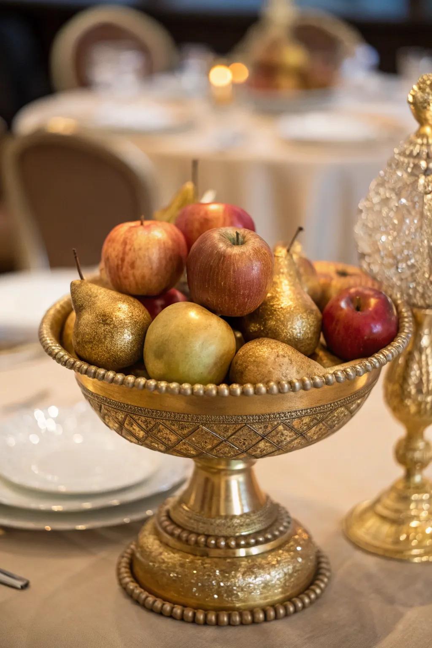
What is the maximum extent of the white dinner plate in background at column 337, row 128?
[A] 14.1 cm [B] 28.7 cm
B
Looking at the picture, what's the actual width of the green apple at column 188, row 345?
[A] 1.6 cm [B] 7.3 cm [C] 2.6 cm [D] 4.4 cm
B
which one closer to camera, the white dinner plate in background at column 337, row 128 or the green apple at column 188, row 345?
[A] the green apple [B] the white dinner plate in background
A
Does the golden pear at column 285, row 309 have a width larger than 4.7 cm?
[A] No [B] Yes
B
